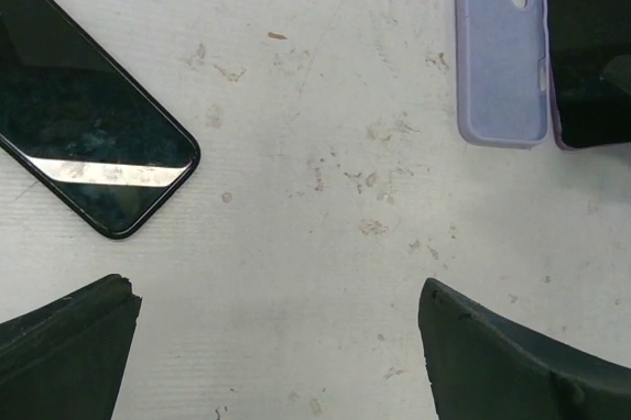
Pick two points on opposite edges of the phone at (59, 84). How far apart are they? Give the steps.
Real span ≈ 7.5 cm
Edges: (0, 146), (97, 45)
Apparent span = √((97 − 0)² + (146 − 45)²) = 140 px
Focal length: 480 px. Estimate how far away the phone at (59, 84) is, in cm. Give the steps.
Depth = focal length × real span ÷ apparent span = 480 × 7.5 ÷ 140 = 25.7 cm
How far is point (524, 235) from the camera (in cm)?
36.5
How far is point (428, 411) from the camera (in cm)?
33.1
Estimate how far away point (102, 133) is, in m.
0.261
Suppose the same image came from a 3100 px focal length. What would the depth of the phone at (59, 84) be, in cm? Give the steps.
Depth = focal length × real span ÷ apparent span = 3100 × 7.5 ÷ 140 = 166.1 cm
